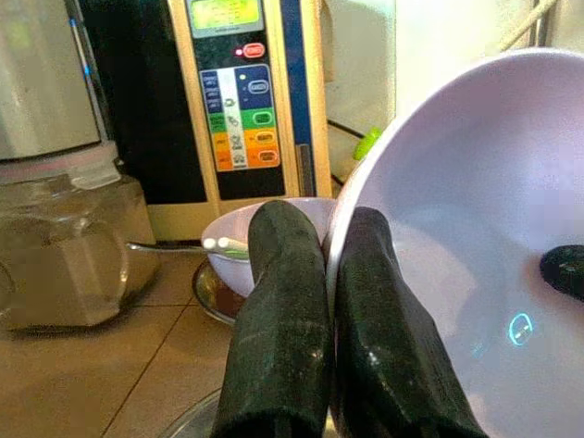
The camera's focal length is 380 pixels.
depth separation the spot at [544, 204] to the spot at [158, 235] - 26.9 centimeters
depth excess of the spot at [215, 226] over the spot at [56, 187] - 5.9 centimeters
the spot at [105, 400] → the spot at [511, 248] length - 25.1 centimeters
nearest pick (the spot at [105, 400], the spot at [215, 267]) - the spot at [105, 400]
